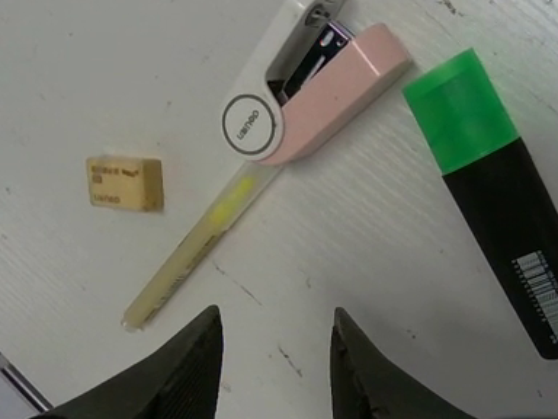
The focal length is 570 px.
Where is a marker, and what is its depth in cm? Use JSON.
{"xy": [494, 182], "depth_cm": 18.0}
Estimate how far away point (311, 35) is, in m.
0.192
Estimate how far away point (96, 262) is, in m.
0.288
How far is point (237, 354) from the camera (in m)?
0.264
